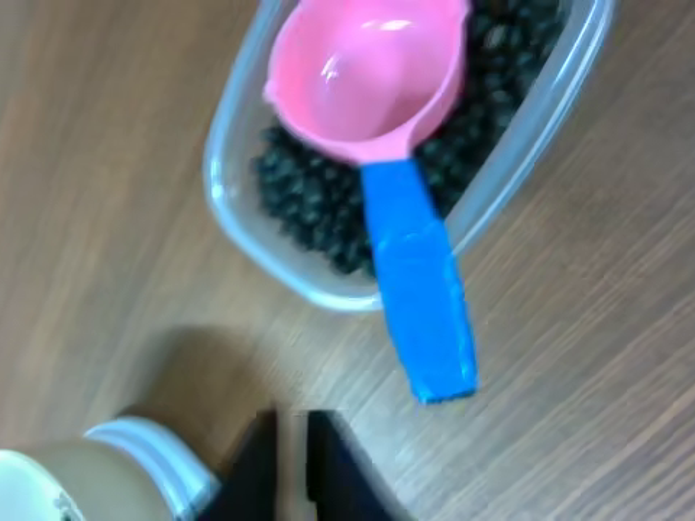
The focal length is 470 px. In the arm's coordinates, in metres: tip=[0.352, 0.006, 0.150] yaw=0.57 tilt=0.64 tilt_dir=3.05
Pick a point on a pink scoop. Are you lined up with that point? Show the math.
Pink scoop: at (368, 73)
Going straight down, the gripper lands at: (405, 356)
Offset right in the image ~ -0.030 m
Offset up in the image ~ 0.108 m
Image right, in the arm's axes = (cos(yaw), sin(yaw)) = (cos(0.57), sin(0.57)) = (0.842, 0.540)
Image up, in the arm's axes = (-sin(yaw), cos(yaw)) = (-0.540, 0.842)
Move = offset right * image right + offset up * image up = -0.030 * (0.842, 0.540) + 0.108 * (-0.540, 0.842) = (-0.084, 0.075) m
Target = tip + move = (0.352, 0.006) + (-0.084, 0.075) = (0.268, 0.081) m
Length of the move = sqrt((-0.084)**2 + 0.075**2) = 0.113 m
Lined up (within 0.02 m)? 0.113 >= 0.02, so no
